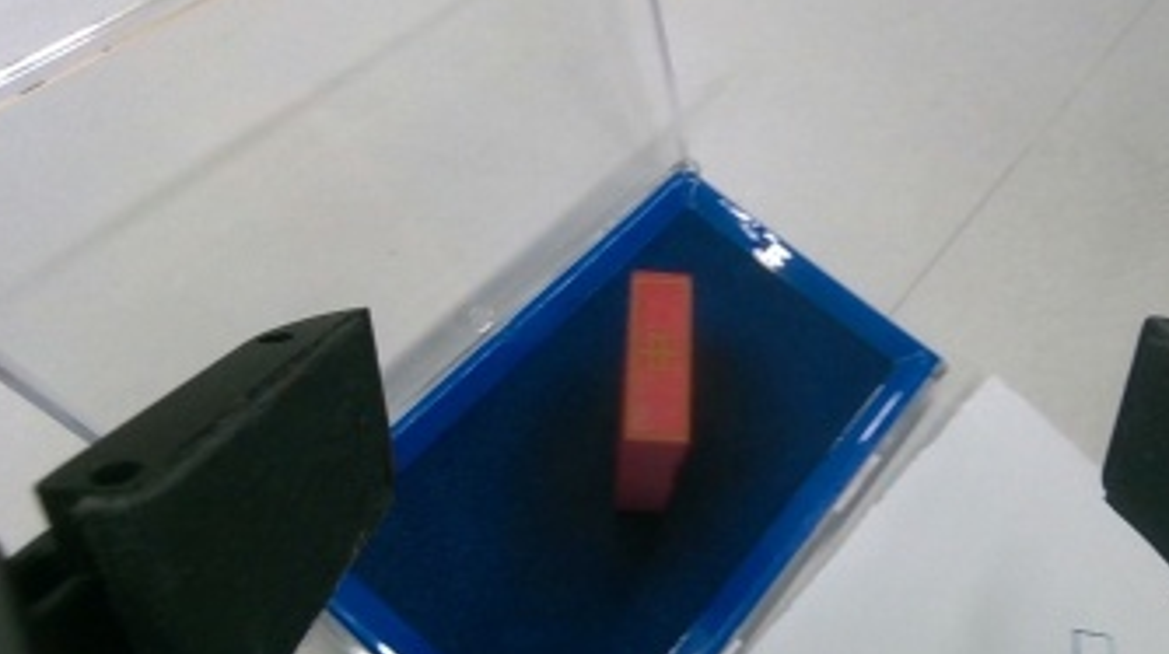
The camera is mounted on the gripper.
- depth at the blue tray at (481, 571): 153 mm
- physical length of the red block at (656, 393): 48 mm
- viewer distance to the red block at (656, 393): 129 mm
- the red block at (656, 393) grasp width: 12 mm
